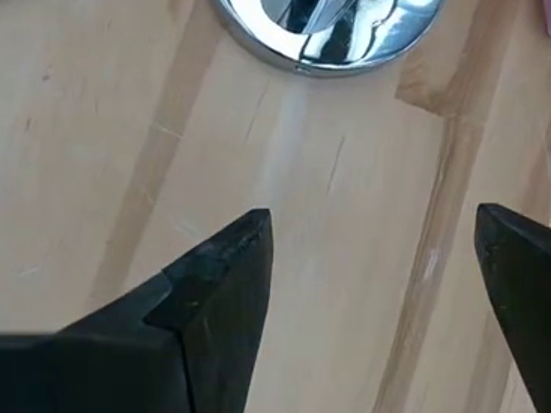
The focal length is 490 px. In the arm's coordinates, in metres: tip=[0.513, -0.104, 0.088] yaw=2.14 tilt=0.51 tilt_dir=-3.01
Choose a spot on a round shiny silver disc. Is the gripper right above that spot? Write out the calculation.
Round shiny silver disc: at (386, 20)
Going straight down, the gripper lands at: (304, 219)
Gap right in the picture ≈ 0.029 m
Gap up in the picture ≈ 0.079 m
Picture right, in the arm's axes = (cos(yaw), sin(yaw)) = (cos(2.14), sin(2.14)) = (-0.539, 0.842)
Picture up, in the arm's axes = (-sin(yaw), cos(yaw)) = (-0.842, -0.539)
Move = gap right * picture right + gap up * picture up = 0.029 * (-0.539, 0.842) + 0.079 * (-0.842, -0.539) = (-0.082, -0.018) m
Goal = tip + move = (0.513, -0.104) + (-0.082, -0.018) = (0.431, -0.122) m
Distance to move = sqrt((-0.082)^2 + (-0.018)^2) = 0.084 m
Lined up (within 0.02 m)? 0.084 >= 0.02, so no
